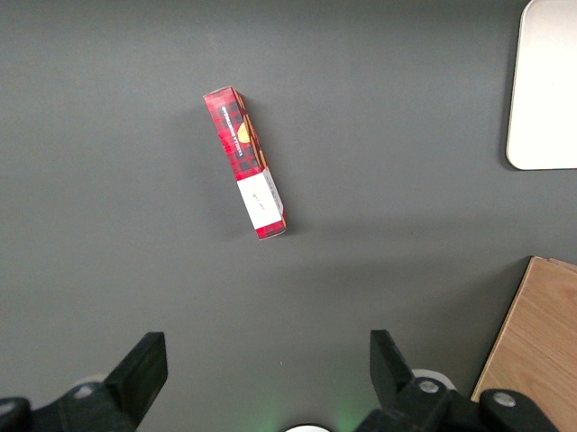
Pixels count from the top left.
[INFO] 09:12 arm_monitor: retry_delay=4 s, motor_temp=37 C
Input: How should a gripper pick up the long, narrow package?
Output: Gently, across its narrow width near the middle.
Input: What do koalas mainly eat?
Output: Koalas mainly eat eucalyptus leaves.
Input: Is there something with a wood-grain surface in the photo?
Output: Yes, at the lower right.
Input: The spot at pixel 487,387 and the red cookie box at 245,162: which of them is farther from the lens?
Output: spot at pixel 487,387
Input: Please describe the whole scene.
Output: A slim, patterned package lies on a plain gray surface. A white, round-cornered object is partly visible at the upper right, and a wood-grain piece is at the lower right. Two black gripper fingers reach in from the bottom edge.
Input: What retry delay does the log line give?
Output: The log line gives a retry delay of 4 s.
